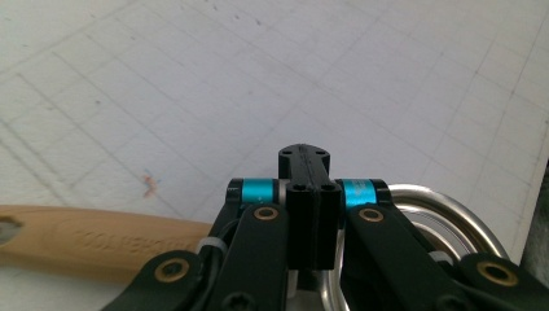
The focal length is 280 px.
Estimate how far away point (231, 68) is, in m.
0.158
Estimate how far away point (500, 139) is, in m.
0.153
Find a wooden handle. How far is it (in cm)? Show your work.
Location: (84, 242)
Opposite edges: (99, 278), (106, 211)
Span in the image = √((106 − 99)² + (278 − 211)²) = 67 px
Physical span ≈ 2.3 cm
Depth = focal length × physical span / span in the image = 280 × 2.3 / 67 = 9.6 cm
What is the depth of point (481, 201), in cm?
13.4
